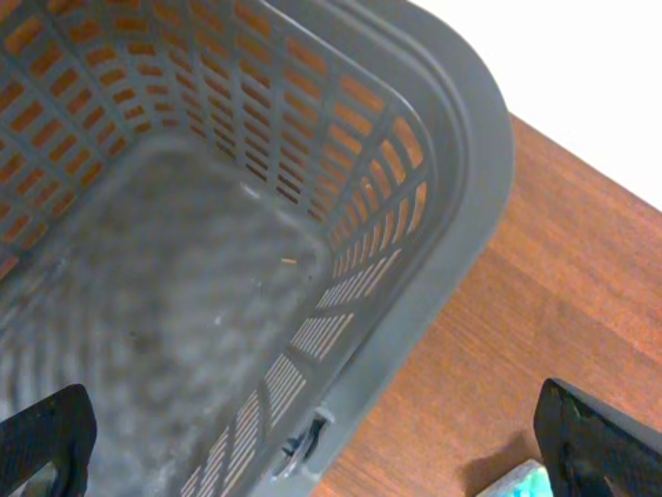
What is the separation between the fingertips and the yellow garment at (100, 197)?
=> no yellow garment in this image
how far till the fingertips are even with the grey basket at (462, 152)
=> approximately 0.087 metres
